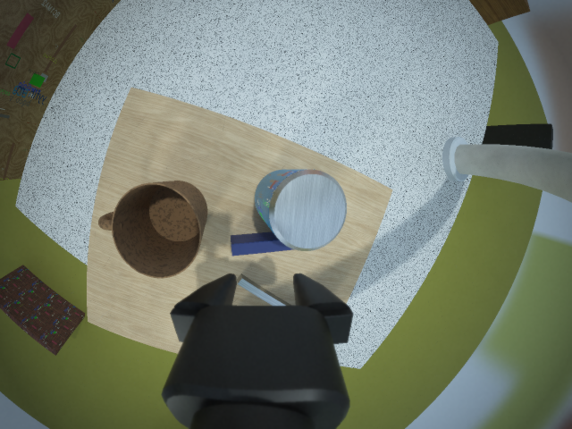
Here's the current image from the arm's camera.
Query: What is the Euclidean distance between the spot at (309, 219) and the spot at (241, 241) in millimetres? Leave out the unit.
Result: 103
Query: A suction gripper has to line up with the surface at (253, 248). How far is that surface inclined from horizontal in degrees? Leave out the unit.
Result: 0
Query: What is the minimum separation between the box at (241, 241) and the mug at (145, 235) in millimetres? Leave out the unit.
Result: 35
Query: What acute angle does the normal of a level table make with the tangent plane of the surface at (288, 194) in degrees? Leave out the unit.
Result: 90
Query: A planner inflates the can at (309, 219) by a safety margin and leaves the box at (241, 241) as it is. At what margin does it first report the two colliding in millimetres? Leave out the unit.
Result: 7
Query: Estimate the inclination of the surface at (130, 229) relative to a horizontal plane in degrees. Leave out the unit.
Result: 89
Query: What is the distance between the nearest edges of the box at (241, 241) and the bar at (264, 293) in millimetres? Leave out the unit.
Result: 42
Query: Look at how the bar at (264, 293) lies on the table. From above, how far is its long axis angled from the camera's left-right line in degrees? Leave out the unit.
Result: 41
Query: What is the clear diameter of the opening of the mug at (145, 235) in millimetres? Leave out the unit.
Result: 82
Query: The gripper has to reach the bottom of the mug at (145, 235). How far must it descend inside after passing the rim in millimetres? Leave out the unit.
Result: 101
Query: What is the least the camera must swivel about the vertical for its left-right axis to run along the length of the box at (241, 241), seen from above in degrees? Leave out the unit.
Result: 2
